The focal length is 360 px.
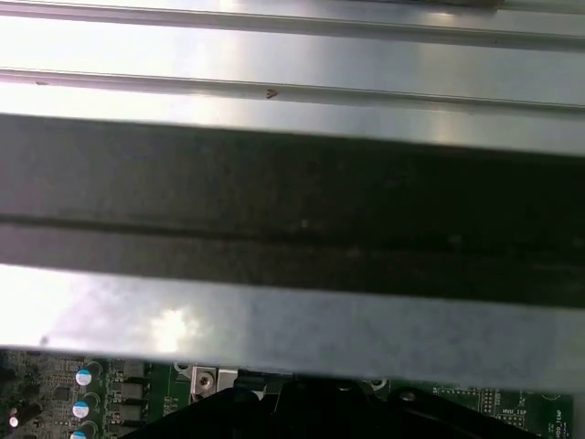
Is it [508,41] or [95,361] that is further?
[508,41]

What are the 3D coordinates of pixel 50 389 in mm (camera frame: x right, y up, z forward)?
(-117, -81, 176)

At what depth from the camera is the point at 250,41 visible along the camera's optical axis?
0.209 m

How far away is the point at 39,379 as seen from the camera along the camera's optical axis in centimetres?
17.6

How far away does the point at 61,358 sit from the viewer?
176 mm

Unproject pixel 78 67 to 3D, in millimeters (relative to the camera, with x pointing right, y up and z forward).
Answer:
(-124, 92, 210)

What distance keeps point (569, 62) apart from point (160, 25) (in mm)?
241

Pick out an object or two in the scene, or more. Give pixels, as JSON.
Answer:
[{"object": "case wall", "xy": [292, 191]}]

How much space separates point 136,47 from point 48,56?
0.170 ft

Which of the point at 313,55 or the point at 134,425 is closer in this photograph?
the point at 134,425

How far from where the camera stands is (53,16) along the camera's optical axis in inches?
8.27

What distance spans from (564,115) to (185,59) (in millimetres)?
225

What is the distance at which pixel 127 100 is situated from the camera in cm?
21.2

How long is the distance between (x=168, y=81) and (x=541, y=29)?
0.724 ft

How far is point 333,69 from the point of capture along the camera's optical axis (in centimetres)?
20.9

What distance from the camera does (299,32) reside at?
0.209 m

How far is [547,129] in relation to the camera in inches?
8.30
